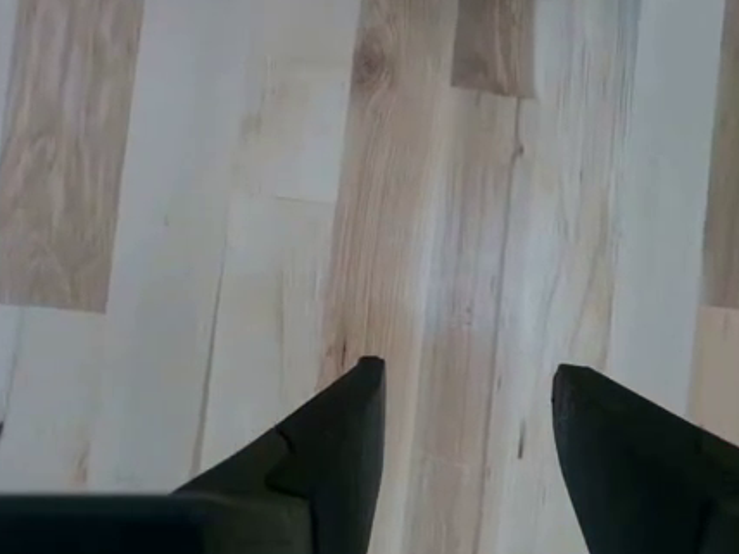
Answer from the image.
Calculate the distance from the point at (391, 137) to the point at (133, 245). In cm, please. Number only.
11.7
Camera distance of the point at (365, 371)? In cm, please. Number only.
10.0
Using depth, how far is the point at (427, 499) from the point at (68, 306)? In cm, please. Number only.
17.0
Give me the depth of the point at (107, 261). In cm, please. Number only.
23.7
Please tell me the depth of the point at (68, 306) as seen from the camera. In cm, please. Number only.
23.5
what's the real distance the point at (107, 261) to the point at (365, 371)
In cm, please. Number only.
17.5
